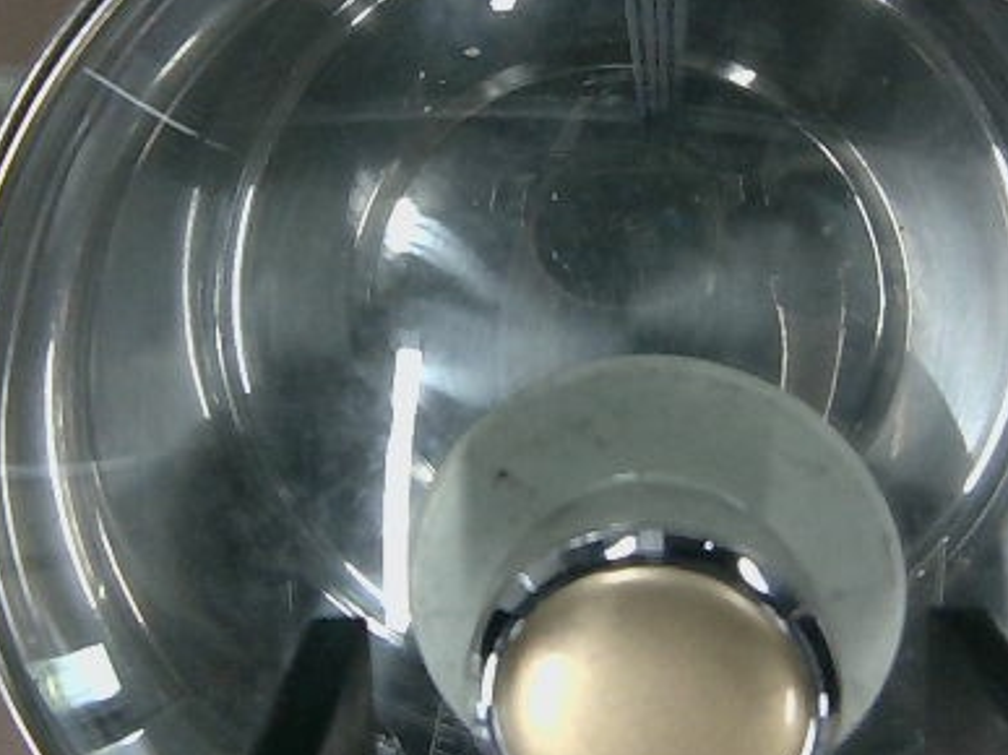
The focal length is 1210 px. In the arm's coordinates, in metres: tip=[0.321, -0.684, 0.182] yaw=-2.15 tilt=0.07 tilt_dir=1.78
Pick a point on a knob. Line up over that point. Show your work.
Knob: at (655, 709)
Spot straight below the gripper: (644, 662)
Gap right in the picture ≈ 0.001 m
Gap up in the picture ≈ 0.003 m
Picture right, in the arm's axes = (cos(yaw), sin(yaw)) = (cos(-2.15), sin(-2.15)) = (-0.547, -0.837)
Picture up, in the arm's axes = (-sin(yaw), cos(yaw)) = (0.837, -0.547)
Move = gap right · picture right + gap up · picture up = 0.001 · (-0.547, -0.837) + 0.003 · (0.837, -0.547) = (0.002, -0.002) m
New position = tip + move = (0.321, -0.684) + (0.002, -0.002) = (0.323, -0.686) m
Length of the move = √(0.002² + (-0.002)²) = 0.003 m
Already lined up (within 0.02 m)? 0.003 < 0.02, so yes
